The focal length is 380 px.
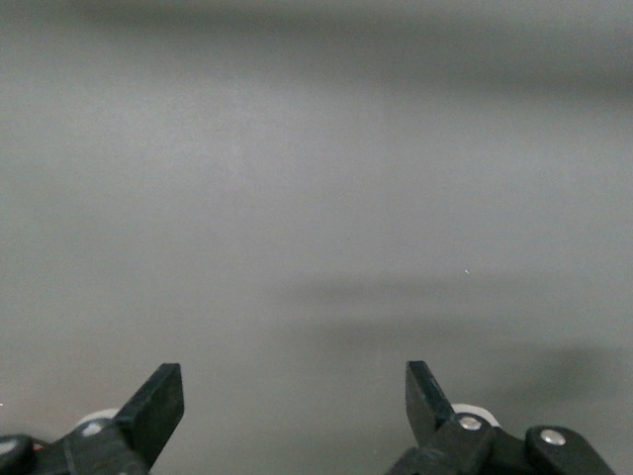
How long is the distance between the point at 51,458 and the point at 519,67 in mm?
663

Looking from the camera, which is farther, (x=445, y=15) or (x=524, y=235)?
(x=524, y=235)

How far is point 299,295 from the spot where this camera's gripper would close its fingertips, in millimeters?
411

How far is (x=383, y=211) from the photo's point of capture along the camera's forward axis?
56.9cm

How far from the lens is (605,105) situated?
57.4cm

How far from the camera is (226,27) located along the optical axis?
1.715 ft

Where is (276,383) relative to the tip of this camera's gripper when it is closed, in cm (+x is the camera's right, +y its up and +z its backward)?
(-5.6, -15.6, -42.5)

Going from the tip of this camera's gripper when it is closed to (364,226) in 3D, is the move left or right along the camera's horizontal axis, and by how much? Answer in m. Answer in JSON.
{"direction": "right", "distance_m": 0.077}

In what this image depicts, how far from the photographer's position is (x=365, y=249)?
573 millimetres

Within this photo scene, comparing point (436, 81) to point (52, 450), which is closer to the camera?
point (52, 450)

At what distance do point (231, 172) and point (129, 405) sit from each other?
456mm

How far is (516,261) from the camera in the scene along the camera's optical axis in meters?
0.59

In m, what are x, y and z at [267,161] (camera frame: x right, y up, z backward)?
(-0.074, 0.114, -0.548)

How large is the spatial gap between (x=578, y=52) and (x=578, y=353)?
468mm

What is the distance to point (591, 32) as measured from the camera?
559 millimetres

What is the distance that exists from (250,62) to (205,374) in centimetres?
45.9

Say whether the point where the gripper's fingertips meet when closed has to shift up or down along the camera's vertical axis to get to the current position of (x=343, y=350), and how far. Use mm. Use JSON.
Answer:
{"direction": "down", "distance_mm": 105}

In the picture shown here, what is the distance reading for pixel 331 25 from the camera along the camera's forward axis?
53.3cm

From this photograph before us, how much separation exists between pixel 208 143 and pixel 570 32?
21.70 inches

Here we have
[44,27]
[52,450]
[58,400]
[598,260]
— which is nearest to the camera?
[52,450]

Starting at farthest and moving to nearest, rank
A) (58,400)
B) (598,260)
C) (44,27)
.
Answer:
1. (598,260)
2. (58,400)
3. (44,27)

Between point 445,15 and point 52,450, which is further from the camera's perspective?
point 445,15

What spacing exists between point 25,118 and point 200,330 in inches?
14.84

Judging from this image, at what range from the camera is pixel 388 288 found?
22.96 inches

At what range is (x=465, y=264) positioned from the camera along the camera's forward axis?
588 mm

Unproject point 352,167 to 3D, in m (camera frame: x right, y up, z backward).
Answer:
(0.048, 0.108, -0.558)

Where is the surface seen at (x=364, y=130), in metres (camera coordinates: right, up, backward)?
(0.065, 0.161, -0.553)
